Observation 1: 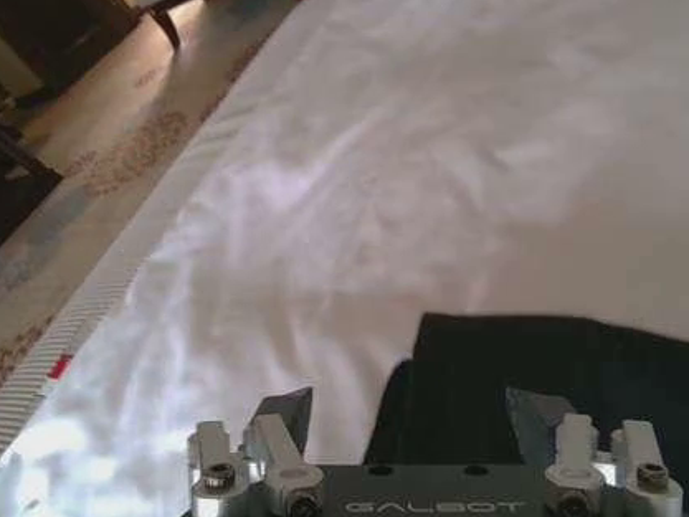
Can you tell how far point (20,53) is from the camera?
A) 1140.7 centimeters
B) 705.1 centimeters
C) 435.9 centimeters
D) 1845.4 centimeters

C)

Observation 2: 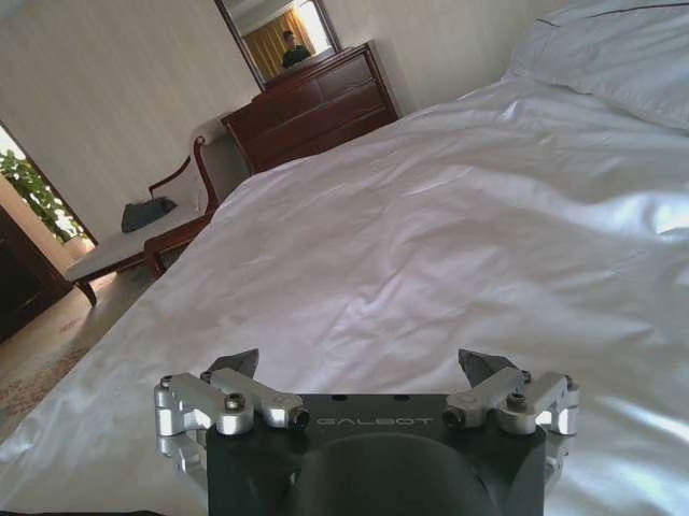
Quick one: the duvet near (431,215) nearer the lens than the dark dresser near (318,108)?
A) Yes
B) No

A)

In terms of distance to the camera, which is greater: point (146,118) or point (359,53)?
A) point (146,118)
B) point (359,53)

A)

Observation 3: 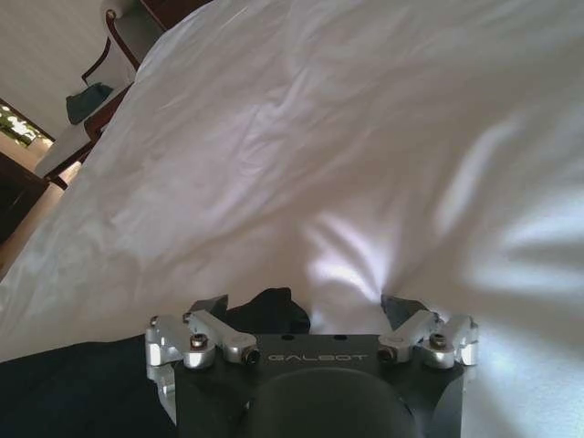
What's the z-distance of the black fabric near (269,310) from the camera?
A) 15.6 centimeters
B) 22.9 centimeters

B)

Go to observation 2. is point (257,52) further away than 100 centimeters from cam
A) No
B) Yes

B)

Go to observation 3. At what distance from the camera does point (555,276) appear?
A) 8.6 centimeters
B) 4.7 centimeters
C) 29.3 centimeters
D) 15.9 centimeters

D)

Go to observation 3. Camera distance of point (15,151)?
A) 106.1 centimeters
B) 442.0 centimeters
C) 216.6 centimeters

B)

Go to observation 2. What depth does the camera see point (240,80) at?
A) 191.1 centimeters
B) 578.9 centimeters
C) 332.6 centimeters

C)

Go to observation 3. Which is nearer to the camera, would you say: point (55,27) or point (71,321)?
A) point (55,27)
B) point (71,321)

B)

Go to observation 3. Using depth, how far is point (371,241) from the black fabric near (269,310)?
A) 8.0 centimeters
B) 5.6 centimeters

A)

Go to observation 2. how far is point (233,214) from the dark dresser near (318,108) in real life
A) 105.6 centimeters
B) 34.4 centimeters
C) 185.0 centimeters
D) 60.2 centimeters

C)

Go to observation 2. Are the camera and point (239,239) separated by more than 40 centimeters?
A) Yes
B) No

A)

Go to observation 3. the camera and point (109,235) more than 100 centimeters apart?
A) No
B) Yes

A)

